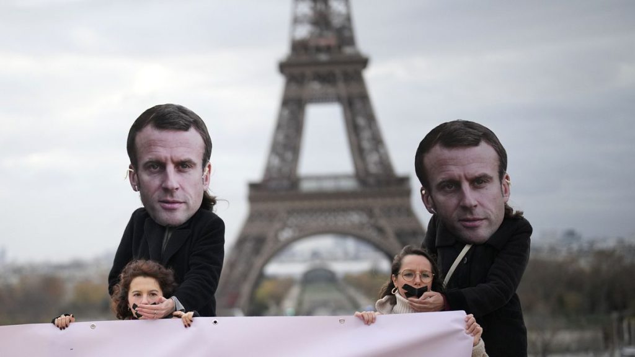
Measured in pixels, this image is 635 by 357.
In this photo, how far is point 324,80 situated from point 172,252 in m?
28.5

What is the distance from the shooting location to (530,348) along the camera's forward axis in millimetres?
25094

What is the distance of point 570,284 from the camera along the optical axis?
31406 mm

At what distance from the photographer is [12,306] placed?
39.1 meters

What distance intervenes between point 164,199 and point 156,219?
0.17m

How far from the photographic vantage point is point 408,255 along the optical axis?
15.6ft

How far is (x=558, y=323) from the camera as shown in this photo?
2720 cm

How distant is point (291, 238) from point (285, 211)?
1184mm

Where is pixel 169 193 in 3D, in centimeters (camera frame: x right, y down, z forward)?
(-99, 10, 509)

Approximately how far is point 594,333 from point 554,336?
186 cm

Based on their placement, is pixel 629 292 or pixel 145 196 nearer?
pixel 145 196

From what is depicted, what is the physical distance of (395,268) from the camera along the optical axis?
4.77 metres

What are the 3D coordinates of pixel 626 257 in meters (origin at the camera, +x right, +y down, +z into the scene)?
(12.07, 3.09, 29.53)

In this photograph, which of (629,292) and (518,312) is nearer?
(518,312)

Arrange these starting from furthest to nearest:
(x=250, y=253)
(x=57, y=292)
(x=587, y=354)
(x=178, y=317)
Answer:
(x=57, y=292)
(x=250, y=253)
(x=587, y=354)
(x=178, y=317)

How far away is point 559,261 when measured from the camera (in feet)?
114

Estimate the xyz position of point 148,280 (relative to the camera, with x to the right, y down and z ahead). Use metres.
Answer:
(-1.05, 0.64, 4.71)

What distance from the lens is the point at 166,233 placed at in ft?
17.0

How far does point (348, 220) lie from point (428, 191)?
87.0 feet

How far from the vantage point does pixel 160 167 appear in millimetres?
5109

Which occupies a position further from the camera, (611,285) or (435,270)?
(611,285)

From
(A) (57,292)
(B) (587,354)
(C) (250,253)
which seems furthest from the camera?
(A) (57,292)

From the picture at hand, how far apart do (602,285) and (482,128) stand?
2575cm
